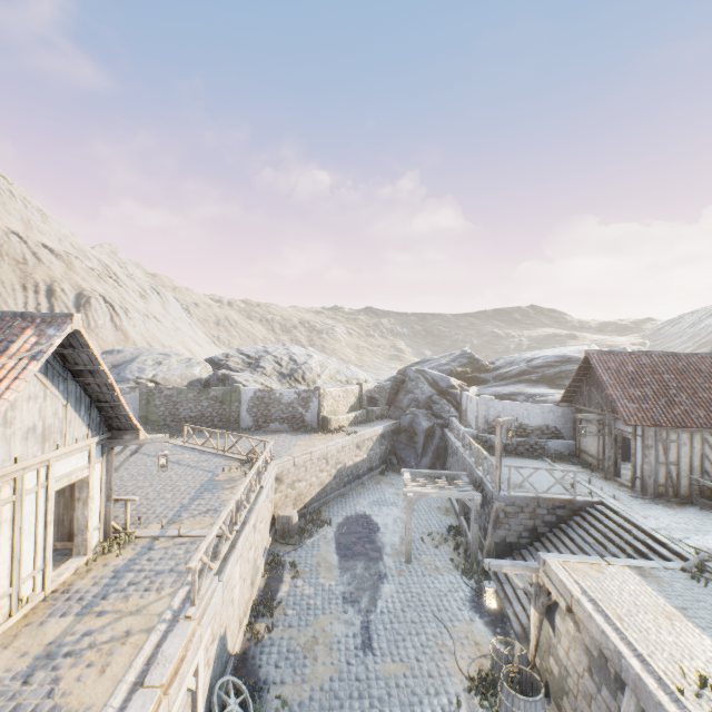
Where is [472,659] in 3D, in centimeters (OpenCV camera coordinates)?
(335, 873, 1025)

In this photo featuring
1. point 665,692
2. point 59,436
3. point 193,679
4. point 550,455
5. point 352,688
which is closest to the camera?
point 665,692

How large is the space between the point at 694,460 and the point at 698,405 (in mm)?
2270

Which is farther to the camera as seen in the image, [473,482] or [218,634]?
[473,482]

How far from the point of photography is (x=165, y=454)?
10656mm

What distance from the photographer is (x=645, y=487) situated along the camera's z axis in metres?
14.5

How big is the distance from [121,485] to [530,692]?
15.0 m

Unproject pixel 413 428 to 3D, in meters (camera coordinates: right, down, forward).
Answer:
(4.67, 5.94, 29.02)

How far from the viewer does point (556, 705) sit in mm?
8406

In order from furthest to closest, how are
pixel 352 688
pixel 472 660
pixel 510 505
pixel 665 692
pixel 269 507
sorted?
pixel 269 507, pixel 510 505, pixel 472 660, pixel 352 688, pixel 665 692

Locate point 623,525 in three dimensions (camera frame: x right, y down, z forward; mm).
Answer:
(9213, 5842, 12258)

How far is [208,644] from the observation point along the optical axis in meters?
7.83

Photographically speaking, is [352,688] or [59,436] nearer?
[59,436]

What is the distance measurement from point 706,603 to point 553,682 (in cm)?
398

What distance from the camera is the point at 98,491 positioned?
952 cm

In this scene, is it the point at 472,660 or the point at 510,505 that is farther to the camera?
the point at 510,505

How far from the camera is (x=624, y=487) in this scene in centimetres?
1557

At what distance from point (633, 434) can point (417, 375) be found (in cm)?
1890

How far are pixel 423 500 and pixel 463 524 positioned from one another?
17.6ft

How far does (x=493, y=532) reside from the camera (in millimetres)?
14461

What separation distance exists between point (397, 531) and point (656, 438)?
11977mm

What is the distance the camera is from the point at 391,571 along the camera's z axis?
14.5m

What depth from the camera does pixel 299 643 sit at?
35.2ft
